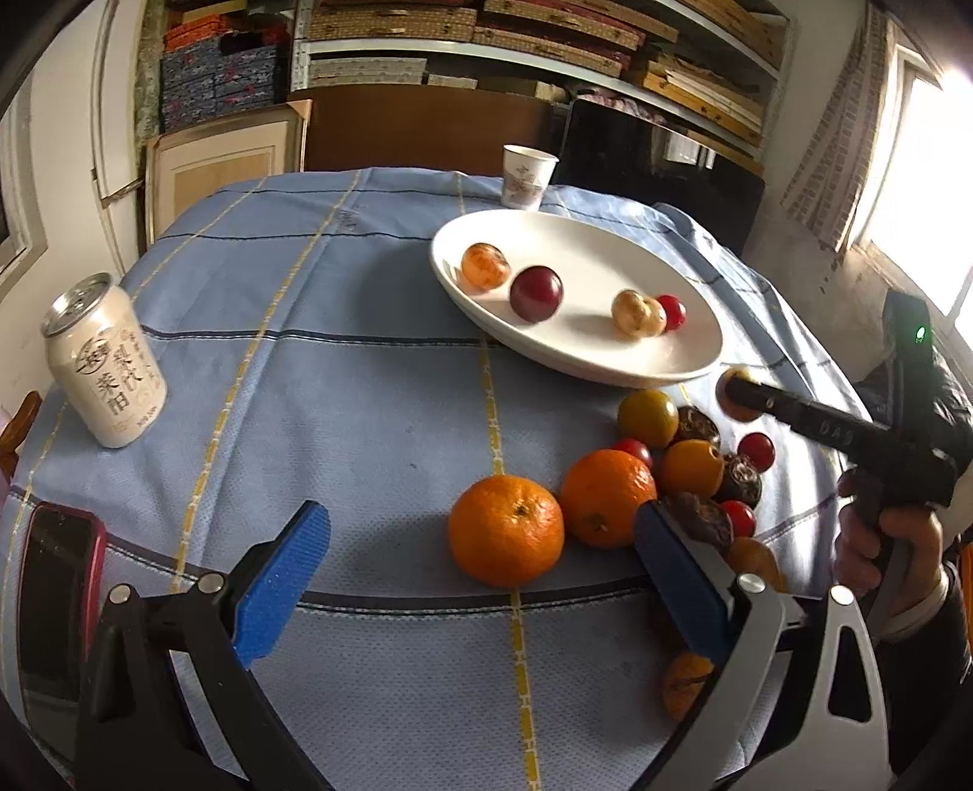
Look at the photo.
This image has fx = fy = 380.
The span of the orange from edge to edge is 5 cm.
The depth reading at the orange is 13 cm.
